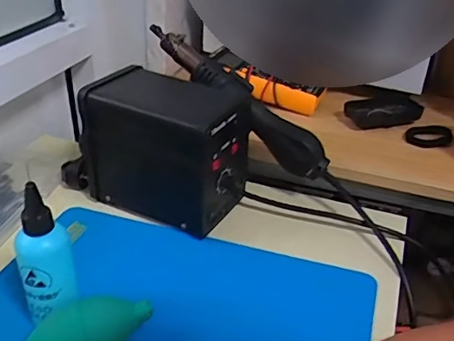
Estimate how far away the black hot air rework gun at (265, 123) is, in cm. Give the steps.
Edge pixels: (153, 24), (312, 179)
Physical size: about 25.3 cm
Size in the image = sqrt((312 - 153)^2 + (179 - 24)^2) = 222 px
Focal length: about 510 px
Distance = focal length * physical size / size in the image = 510 * 25.3 / 222 = 58.1 cm
